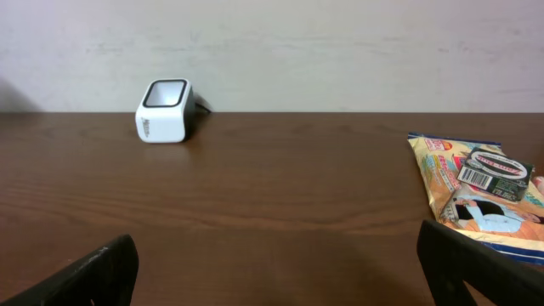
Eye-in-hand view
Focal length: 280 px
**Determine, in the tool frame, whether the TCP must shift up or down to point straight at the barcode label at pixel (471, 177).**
For pointing at the barcode label at pixel (471, 177), the required vertical shift in the gripper's frame is down.

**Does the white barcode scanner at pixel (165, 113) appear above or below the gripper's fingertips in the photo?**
In the photo, the white barcode scanner at pixel (165, 113) is above the gripper's fingertips.

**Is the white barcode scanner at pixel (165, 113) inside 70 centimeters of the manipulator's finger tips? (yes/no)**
yes

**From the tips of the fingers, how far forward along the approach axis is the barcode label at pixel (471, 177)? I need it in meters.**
Something like 0.211 meters.

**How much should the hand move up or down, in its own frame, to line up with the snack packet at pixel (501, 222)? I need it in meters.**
The up/down move of the end effector in its own frame that lines it up with the snack packet at pixel (501, 222) is 0.110 meters down.

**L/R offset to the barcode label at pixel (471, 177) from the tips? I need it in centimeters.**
Probably 23.7 centimeters to the right.

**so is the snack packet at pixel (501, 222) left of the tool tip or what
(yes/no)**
no

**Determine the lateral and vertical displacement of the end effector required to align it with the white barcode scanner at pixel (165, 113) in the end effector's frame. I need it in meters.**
It's 0.186 meters to the left and 0.068 meters down in the gripper's frame.

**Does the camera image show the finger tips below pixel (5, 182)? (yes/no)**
Yes.

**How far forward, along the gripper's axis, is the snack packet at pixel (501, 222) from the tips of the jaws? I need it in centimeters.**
15.4 centimeters or so.

